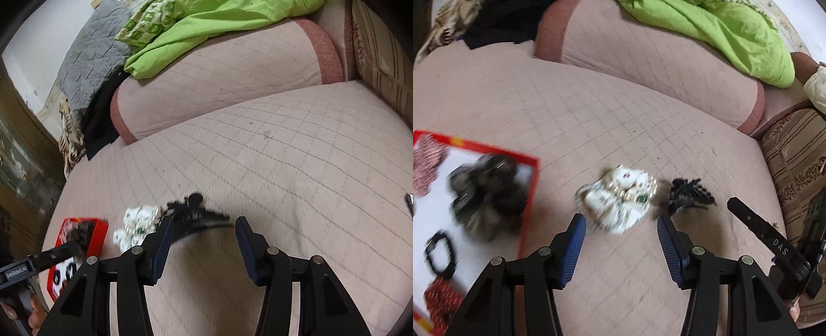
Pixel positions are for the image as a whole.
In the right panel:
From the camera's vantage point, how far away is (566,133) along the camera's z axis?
0.820ft

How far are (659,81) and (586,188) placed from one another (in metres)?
0.358

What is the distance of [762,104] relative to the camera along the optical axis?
1.459 feet

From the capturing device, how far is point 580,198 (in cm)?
21.0

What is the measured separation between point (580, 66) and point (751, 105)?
1.831ft

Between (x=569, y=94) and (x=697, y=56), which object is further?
(x=697, y=56)

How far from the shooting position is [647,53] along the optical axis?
35.8cm

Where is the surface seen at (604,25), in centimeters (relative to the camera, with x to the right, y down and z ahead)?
(-3.6, -34.3, 31.0)

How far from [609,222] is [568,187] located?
0.224 ft

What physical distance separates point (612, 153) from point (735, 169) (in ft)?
1.045

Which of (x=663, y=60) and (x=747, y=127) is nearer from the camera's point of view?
(x=663, y=60)

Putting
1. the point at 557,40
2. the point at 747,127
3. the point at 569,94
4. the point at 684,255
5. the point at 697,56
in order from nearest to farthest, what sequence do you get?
the point at 684,255
the point at 569,94
the point at 557,40
the point at 697,56
the point at 747,127

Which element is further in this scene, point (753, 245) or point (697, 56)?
point (697, 56)

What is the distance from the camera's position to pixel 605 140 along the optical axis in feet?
0.876

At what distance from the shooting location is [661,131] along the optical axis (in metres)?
0.324

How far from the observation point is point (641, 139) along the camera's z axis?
294 mm

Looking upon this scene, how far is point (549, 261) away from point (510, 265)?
0.023 m

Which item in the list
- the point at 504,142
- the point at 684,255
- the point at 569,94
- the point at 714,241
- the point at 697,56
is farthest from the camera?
the point at 697,56

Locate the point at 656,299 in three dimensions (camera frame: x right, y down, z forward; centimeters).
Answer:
(4.7, 16.7, 17.0)

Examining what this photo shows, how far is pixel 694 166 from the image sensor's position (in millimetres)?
308

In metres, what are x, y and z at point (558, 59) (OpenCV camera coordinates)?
(-0.158, -0.284, 0.366)

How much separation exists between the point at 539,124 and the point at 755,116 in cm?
66.3

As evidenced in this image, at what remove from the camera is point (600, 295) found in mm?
156
